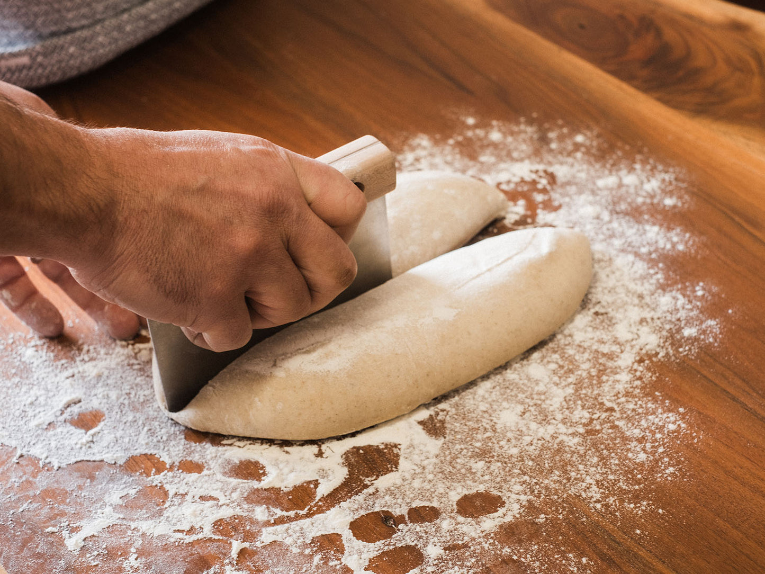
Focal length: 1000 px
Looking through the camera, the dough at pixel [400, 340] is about 18in away.
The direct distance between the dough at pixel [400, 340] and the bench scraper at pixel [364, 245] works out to 2in.
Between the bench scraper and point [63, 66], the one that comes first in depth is the bench scraper.
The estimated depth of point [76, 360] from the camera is 19in.
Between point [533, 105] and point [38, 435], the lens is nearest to point [38, 435].
